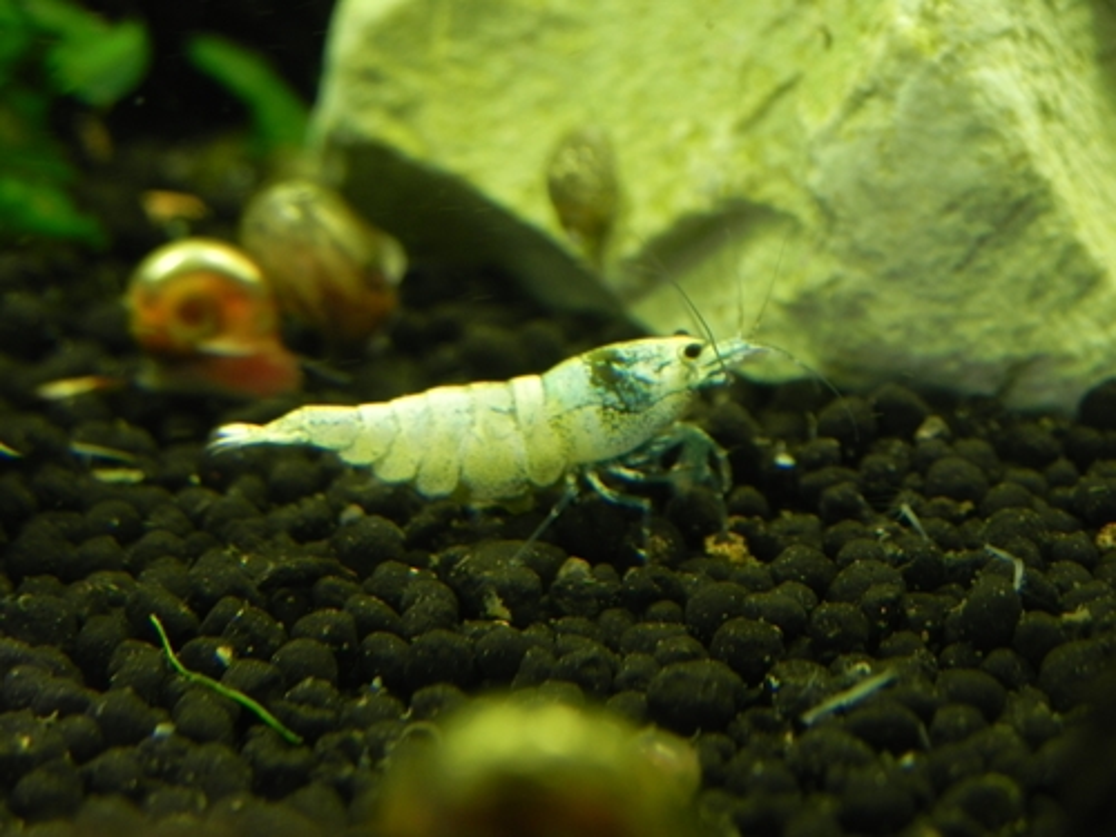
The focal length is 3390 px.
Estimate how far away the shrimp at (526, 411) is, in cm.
16.0
